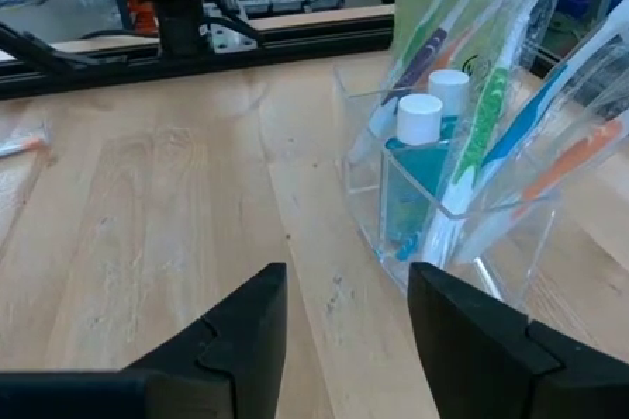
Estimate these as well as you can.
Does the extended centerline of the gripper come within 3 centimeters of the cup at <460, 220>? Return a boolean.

false

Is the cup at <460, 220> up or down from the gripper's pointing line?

down

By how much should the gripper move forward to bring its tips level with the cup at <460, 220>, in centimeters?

11.2

